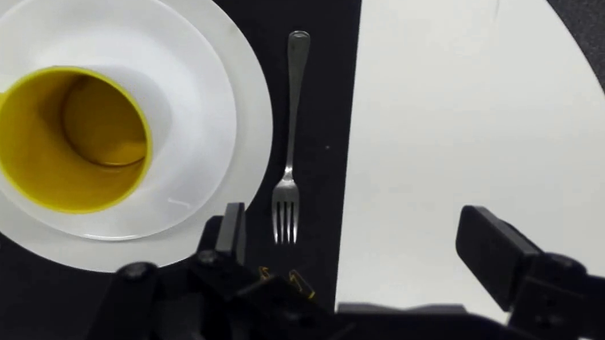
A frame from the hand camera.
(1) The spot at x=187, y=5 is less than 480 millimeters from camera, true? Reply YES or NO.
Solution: YES.
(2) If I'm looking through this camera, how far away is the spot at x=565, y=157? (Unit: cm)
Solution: 40.6
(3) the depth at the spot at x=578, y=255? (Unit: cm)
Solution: 45.1
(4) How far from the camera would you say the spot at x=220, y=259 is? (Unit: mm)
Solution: 112
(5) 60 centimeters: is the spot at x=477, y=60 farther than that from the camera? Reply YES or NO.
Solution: NO.
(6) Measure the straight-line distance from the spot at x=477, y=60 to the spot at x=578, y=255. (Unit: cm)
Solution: 25.8
